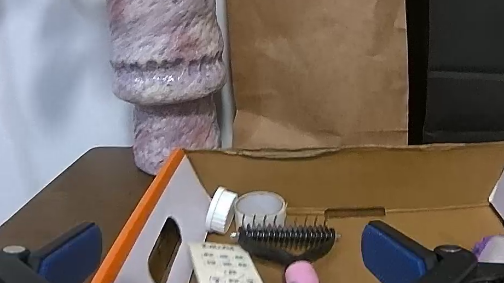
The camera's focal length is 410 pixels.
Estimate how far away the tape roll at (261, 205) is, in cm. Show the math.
Actual size ≈ 4.6 cm
Edge pixels: (233, 211), (286, 207)
Size in pixels = sqrt((286 - 233)^2 + (211 - 207)^2) = 53 px
Depth = focal length * actual size / size in pixels = 410 * 4.6 / 53 = 35.6 cm
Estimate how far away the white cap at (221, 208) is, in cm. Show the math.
Actual size ≈ 3.9 cm
Edge pixels: (213, 233), (228, 191)
Size in pixels = sqrt((228 - 213)^2 + (233 - 191)^2) = 45 px
Depth = focal length * actual size / size in pixels = 410 * 3.9 / 45 = 35.5 cm
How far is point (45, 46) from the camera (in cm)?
57.3
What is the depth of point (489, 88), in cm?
36.3
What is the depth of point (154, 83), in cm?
41.6
